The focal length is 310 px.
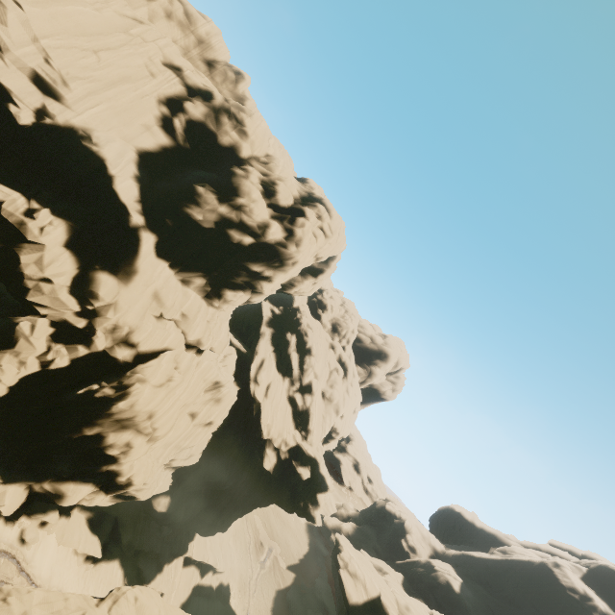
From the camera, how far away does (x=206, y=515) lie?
118 feet

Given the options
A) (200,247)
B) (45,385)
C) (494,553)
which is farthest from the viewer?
(494,553)

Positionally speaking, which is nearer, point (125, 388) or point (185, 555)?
point (125, 388)

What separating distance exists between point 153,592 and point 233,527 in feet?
135

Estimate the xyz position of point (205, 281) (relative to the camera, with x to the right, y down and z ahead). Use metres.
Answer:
(-9.07, -2.34, 27.25)

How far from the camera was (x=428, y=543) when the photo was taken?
70125mm

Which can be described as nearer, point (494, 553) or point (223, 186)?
point (223, 186)

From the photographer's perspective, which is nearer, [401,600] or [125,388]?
[125,388]

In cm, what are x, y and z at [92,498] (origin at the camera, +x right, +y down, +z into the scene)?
(-1712, 1521, 2452)

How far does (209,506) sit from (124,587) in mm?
19079

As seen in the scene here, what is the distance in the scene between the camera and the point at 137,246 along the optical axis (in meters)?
23.1

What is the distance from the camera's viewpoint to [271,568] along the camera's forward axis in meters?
55.0

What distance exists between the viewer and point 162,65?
28031 mm

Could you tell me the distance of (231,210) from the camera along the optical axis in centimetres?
2625

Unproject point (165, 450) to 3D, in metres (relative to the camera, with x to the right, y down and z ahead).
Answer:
(-13.88, 13.97, 30.11)

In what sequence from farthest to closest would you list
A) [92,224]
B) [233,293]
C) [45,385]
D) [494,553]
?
1. [494,553]
2. [233,293]
3. [92,224]
4. [45,385]

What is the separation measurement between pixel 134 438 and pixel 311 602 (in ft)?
174

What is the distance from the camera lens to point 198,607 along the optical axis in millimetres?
38312

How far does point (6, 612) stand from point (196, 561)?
3023cm

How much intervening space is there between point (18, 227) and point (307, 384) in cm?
3687

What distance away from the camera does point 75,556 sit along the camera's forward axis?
27.2 metres

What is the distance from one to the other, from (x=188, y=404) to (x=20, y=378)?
11623 mm

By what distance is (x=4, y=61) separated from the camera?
19.2 metres
